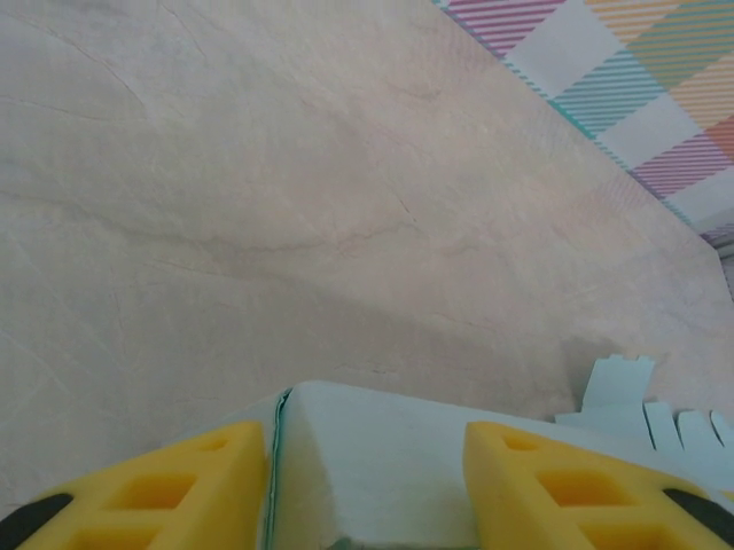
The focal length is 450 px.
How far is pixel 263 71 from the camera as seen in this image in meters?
0.269

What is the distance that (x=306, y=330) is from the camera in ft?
0.736

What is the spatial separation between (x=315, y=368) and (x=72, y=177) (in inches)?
5.31

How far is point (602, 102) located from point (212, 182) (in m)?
0.508

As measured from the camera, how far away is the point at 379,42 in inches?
13.82

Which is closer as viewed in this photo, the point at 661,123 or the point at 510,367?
the point at 510,367

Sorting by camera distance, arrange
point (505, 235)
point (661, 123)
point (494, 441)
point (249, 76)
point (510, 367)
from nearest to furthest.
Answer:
point (494, 441)
point (249, 76)
point (510, 367)
point (505, 235)
point (661, 123)

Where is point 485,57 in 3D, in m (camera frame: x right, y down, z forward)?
(0.127, -0.221, 0.453)

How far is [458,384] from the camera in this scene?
271mm

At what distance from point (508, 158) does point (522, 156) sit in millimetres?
26

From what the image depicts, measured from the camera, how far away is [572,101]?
21.25 inches

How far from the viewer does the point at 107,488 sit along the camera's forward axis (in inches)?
2.56

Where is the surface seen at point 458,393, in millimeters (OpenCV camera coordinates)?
(58, 70, 268)

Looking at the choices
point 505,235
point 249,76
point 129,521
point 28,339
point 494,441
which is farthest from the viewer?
point 505,235

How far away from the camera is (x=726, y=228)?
69.9 centimetres

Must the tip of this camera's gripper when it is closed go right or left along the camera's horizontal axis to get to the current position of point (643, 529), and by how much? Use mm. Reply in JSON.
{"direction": "right", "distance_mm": 36}

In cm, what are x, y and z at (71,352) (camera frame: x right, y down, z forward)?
(-10.6, 2.8, 16.4)

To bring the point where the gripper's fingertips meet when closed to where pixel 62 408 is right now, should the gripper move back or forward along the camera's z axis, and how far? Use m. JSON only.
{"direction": "forward", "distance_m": 0.064}

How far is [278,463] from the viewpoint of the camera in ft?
0.338

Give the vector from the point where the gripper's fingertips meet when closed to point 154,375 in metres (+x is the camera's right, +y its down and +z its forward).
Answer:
(-0.083, 0.004, 0.085)

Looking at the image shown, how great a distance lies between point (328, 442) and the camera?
0.100 meters

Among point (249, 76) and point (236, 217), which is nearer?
point (236, 217)

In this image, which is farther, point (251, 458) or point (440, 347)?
point (440, 347)

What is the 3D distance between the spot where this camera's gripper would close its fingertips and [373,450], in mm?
12

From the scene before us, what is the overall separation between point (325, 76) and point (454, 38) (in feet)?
0.645

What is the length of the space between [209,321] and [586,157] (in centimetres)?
47.9

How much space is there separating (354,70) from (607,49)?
0.330 meters
